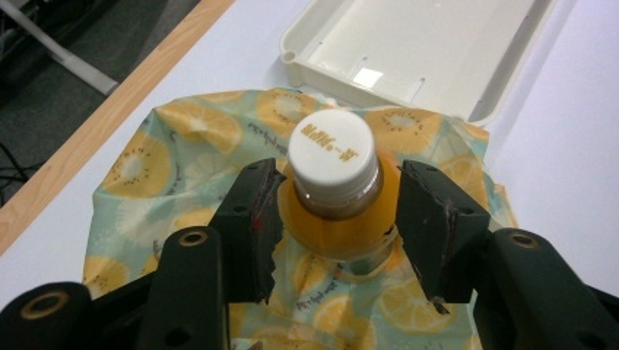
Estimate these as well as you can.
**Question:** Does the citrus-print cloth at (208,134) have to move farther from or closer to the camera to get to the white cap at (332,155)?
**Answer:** closer

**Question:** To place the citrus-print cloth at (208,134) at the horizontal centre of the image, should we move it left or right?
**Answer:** right

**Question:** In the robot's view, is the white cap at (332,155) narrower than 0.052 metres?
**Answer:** yes

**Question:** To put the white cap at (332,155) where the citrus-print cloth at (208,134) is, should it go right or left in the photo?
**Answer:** left

